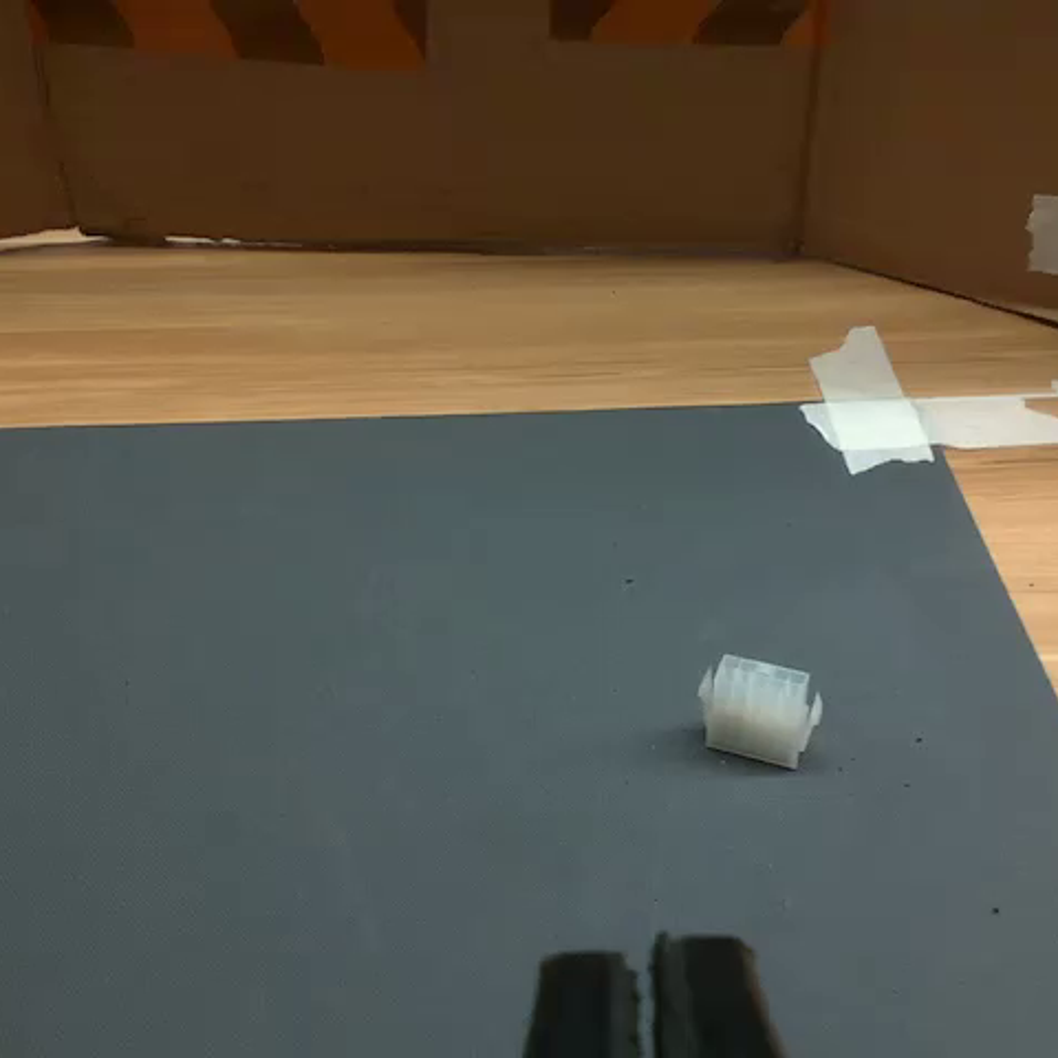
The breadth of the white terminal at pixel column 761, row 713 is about 3.0 cm.
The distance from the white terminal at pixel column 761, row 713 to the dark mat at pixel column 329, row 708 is 11.7 cm.
